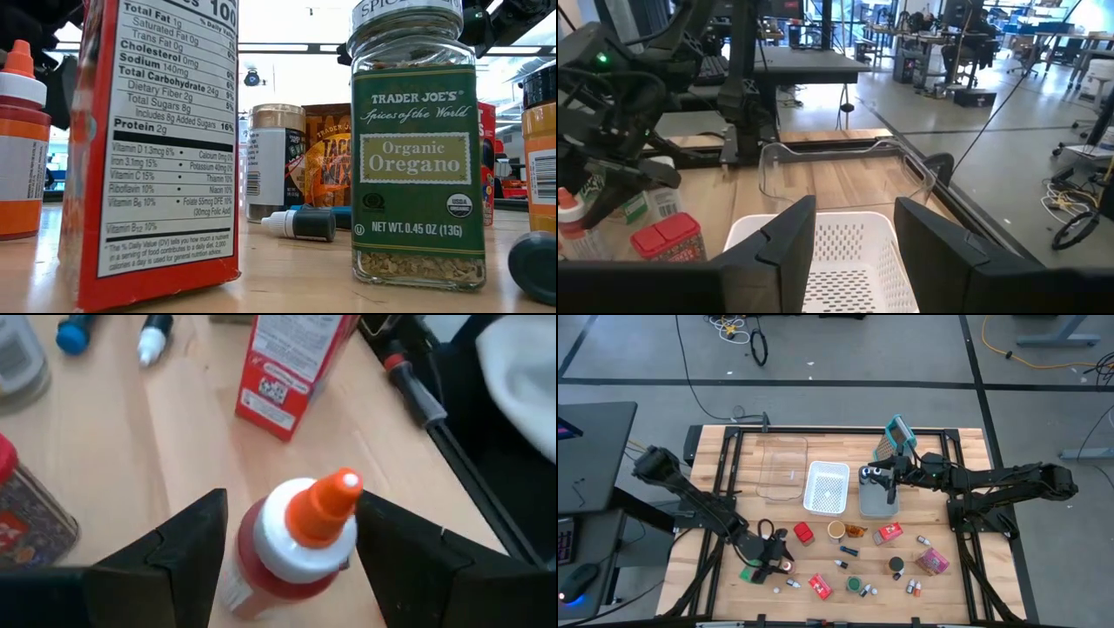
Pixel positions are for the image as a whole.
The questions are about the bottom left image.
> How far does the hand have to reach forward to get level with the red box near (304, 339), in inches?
around 2.4 inches
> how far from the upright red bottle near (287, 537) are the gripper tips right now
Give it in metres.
around 0.023 metres
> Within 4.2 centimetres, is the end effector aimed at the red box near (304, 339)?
no
